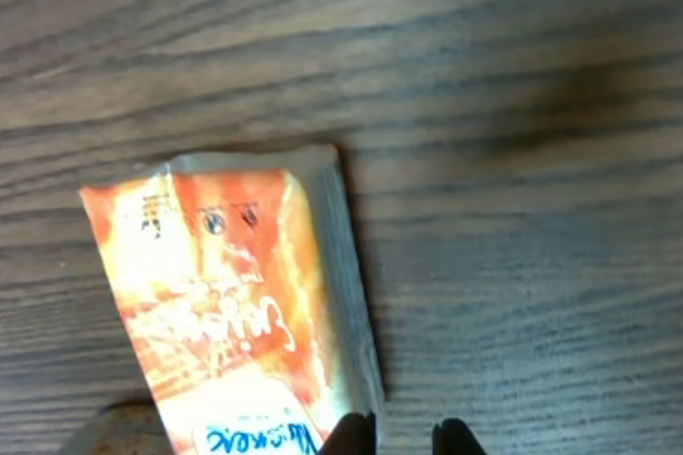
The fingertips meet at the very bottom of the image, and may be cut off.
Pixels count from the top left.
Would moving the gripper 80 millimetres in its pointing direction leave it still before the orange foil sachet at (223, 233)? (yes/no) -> no
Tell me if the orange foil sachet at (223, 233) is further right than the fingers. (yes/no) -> no
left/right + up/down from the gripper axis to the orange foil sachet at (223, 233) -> 37 millimetres left, then 20 millimetres up
